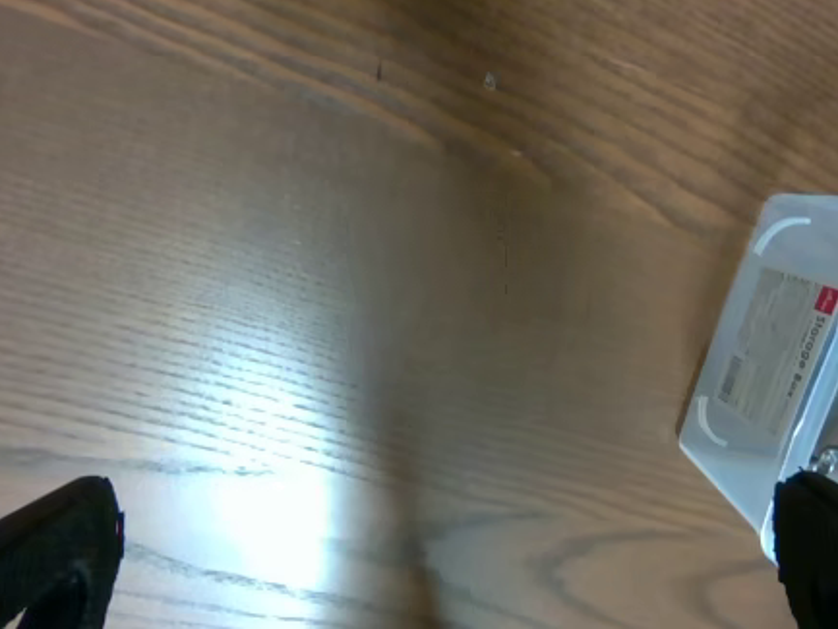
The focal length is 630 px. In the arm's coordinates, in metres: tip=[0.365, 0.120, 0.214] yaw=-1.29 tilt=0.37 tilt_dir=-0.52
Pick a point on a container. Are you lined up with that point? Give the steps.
Container: pixel (833, 248)
Where the gripper would land: (351, 260)
Offset right in the picture ≈ 0.220 m
Offset up in the picture ≈ 0.009 m
Picture right, in the arm's axes = (cos(yaw), sin(yaw)) = (cos(-1.29), sin(-1.29)) = (0.277, -0.961)
Picture up, in the arm's axes = (-sin(yaw), cos(yaw)) = (0.961, 0.277)
Move = offset right × picture right + offset up × picture up = 0.220 × (0.277, -0.961) + 0.009 × (0.961, 0.277) = (0.070, -0.209) m
Goal = tip + move = (0.365, 0.120) + (0.070, -0.209) = (0.435, -0.089) m
Length of the move = √(0.070² + (-0.209)²) = 0.220 m
Lined up (within 0.02 m)? 0.220 ≥ 0.02, so no
